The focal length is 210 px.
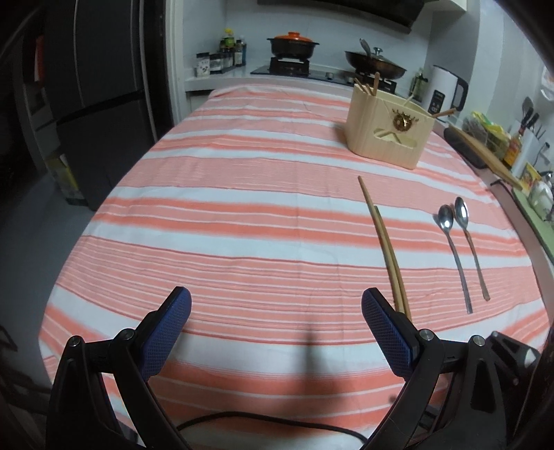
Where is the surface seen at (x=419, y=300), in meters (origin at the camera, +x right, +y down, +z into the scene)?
(0.155, 0.077, 0.183)

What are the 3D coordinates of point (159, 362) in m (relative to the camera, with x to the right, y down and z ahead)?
(-0.048, 0.055, 0.066)

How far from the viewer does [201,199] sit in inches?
10.33

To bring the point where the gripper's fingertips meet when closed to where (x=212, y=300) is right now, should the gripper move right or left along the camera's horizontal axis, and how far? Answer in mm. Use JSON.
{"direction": "left", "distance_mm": 55}

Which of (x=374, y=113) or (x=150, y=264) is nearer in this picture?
(x=150, y=264)

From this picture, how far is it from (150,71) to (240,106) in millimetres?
455

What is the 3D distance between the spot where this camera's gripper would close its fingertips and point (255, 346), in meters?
0.064

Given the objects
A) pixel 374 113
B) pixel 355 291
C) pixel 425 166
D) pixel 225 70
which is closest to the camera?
pixel 355 291

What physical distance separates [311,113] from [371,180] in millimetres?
310

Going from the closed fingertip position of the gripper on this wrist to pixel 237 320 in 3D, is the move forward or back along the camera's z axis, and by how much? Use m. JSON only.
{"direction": "forward", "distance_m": 0.036}

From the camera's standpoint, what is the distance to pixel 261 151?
13.74 inches

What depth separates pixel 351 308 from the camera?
17.8 cm

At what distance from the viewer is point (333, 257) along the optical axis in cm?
21.6

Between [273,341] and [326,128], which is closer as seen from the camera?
[273,341]

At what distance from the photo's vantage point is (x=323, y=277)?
20.0 cm

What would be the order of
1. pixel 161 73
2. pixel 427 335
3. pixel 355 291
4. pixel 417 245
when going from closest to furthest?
pixel 427 335 < pixel 355 291 < pixel 417 245 < pixel 161 73

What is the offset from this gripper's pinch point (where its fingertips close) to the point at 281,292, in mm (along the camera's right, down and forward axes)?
(6, 22, 57)

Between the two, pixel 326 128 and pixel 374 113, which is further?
pixel 326 128

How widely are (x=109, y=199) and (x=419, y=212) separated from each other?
1.580ft

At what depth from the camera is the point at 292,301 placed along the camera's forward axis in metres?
0.182

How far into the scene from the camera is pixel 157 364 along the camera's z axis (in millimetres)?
64

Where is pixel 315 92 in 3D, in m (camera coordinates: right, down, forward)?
(0.142, -0.478, 0.628)

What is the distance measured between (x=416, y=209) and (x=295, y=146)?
0.236 meters

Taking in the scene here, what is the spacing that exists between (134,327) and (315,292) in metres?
0.172

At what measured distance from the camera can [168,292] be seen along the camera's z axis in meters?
0.176

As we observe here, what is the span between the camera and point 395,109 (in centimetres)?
29.1

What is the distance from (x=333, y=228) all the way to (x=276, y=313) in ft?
0.398
